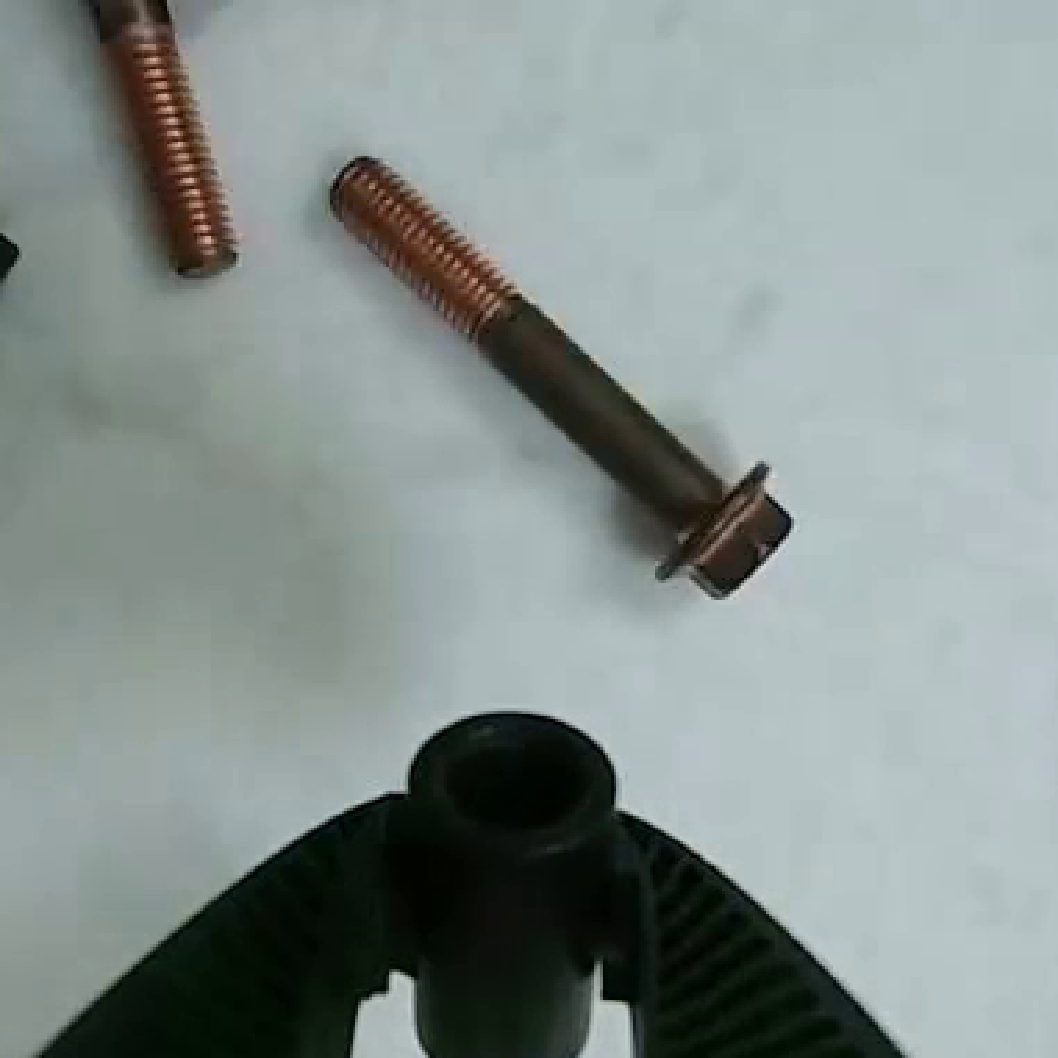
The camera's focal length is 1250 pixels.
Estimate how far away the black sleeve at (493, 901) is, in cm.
12.4
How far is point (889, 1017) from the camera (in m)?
0.177
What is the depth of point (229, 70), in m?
0.165
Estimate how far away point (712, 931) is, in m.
0.113
